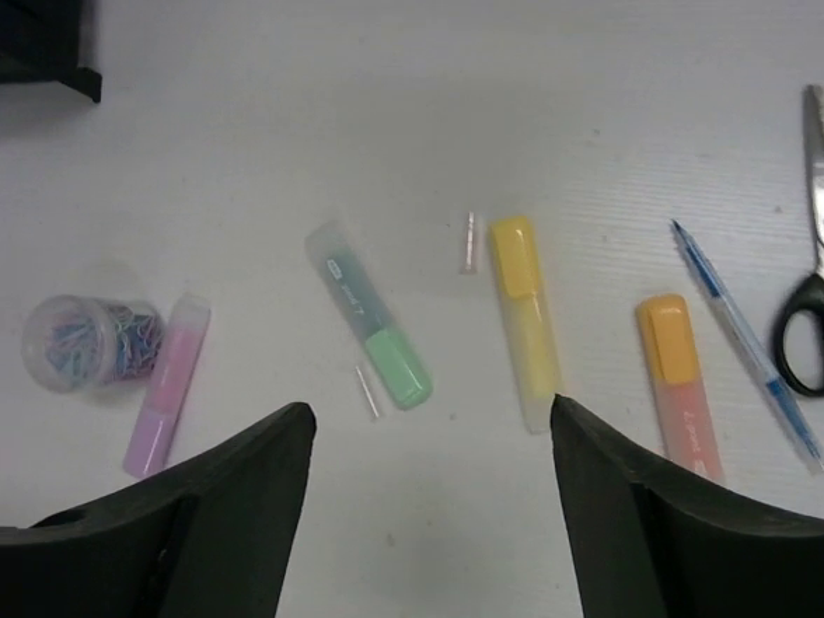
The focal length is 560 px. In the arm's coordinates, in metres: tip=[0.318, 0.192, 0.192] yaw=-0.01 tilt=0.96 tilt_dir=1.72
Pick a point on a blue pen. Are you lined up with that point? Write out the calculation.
Blue pen: pixel (779, 398)
Going straight down, the gripper lands at: (511, 393)
Error right in the picture ≈ 0.136 m
Error up in the picture ≈ -0.005 m
Picture right, in the arm's axes = (cos(yaw), sin(yaw)) = (cos(-0.01), sin(-0.01)) = (1.000, -0.010)
Picture up, in the arm's axes = (-sin(yaw), cos(yaw)) = (0.010, 1.000)
Move = error right × picture right + error up × picture up = 0.136 × (1.000, -0.010) + (-0.005) × (0.010, 1.000) = (0.136, -0.006) m
Goal = tip + move = (0.318, 0.192) + (0.136, -0.006) = (0.454, 0.186) m
Length of the move = √(0.136² + (-0.006)²) = 0.136 m
Lined up (within 0.02 m)? 0.136 ≥ 0.02, so no
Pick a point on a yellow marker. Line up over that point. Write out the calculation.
Yellow marker: pixel (519, 276)
Going straight down, the gripper lands at: (511, 393)
Error right in the picture ≈ 0.008 m
Error up in the picture ≈ 0.062 m
Picture right, in the arm's axes = (cos(yaw), sin(yaw)) = (cos(-0.01), sin(-0.01)) = (1.000, -0.010)
Picture up, in the arm's axes = (-sin(yaw), cos(yaw)) = (0.010, 1.000)
Move = error right × picture right + error up × picture up = 0.008 × (1.000, -0.010) + 0.062 × (0.010, 1.000) = (0.009, 0.062) m
Goal = tip + move = (0.318, 0.192) + (0.009, 0.062) = (0.327, 0.254) m
Length of the move = √(0.009² + 0.062²) = 0.063 m
Lined up before the move (within 0.02 m)? 0.063 ≥ 0.02, so no
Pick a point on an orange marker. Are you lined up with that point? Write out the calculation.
Orange marker: pixel (667, 337)
Going straight down, the gripper lands at: (511, 393)
Error right in the picture ≈ 0.083 m
Error up in the picture ≈ 0.028 m
Picture right, in the arm's axes = (cos(yaw), sin(yaw)) = (cos(-0.01), sin(-0.01)) = (1.000, -0.010)
Picture up, in the arm's axes = (-sin(yaw), cos(yaw)) = (0.010, 1.000)
Move = error right × picture right + error up × picture up = 0.083 × (1.000, -0.010) + 0.028 × (0.010, 1.000) = (0.083, 0.027) m
Goal = tip + move = (0.318, 0.192) + (0.083, 0.027) = (0.401, 0.219) m
Length of the move = √(0.083² + 0.027²) = 0.087 m
Lined up (within 0.02 m)? 0.087 ≥ 0.02, so no
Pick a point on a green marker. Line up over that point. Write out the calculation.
Green marker: pixel (397, 363)
Going straight down, the gripper lands at: (511, 393)
Error right in the picture ≈ -0.062 m
Error up in the picture ≈ 0.017 m
Picture right, in the arm's axes = (cos(yaw), sin(yaw)) = (cos(-0.01), sin(-0.01)) = (1.000, -0.010)
Picture up, in the arm's axes = (-sin(yaw), cos(yaw)) = (0.010, 1.000)
Move = error right × picture right + error up × picture up = -0.062 × (1.000, -0.010) + 0.017 × (0.010, 1.000) = (-0.062, 0.018) m
Goal = tip + move = (0.318, 0.192) + (-0.062, 0.018) = (0.256, 0.210) m
Length of the move = √((-0.062)² + 0.018²) = 0.065 m
Lined up before the move (within 0.02 m)? 0.065 ≥ 0.02, so no
